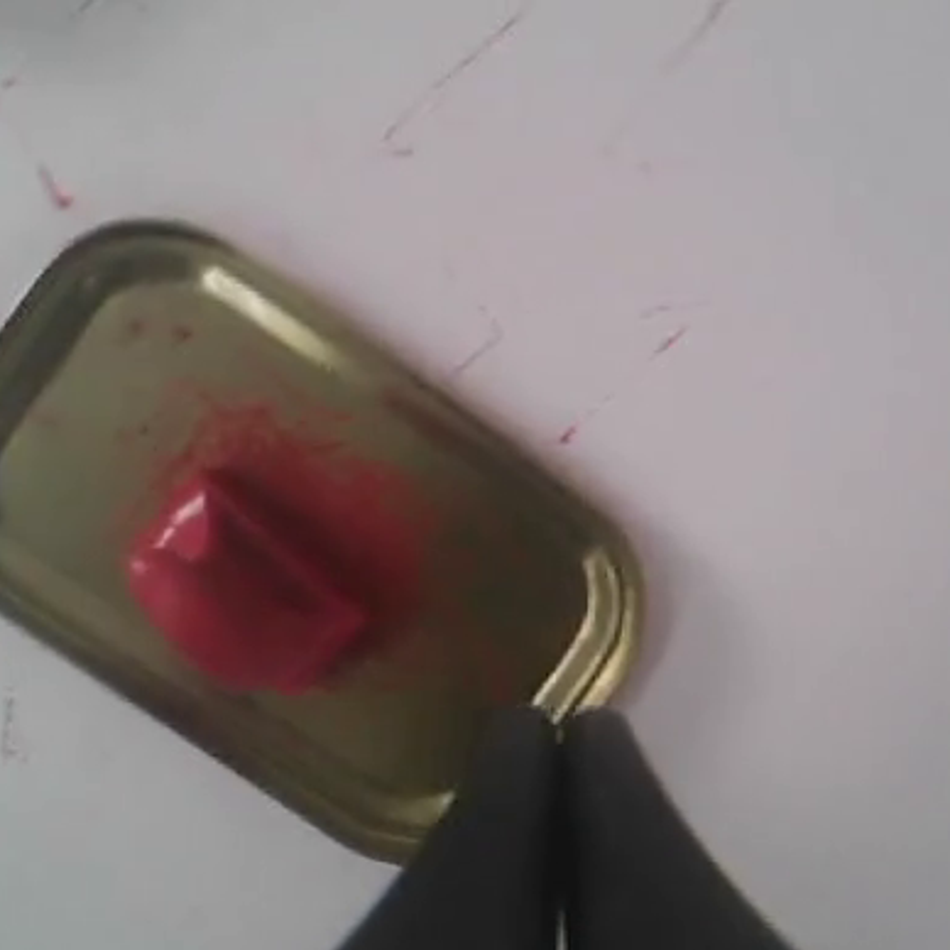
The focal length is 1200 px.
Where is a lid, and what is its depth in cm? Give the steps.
Pixel: (69, 417)
Opposite edges: (162, 721), (408, 365)
Size in the image = √((408 − 162)² + (721 − 365)²) = 433 px
Real size ≈ 8.8 cm
Distance from the camera = focal length × real size ÷ size in the image = 1200 × 8.8 ÷ 433 = 24.4 cm
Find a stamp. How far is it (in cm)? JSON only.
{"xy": [250, 583], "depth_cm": 23.0}
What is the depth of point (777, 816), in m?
0.252
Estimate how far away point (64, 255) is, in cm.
23.7
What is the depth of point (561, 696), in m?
0.247
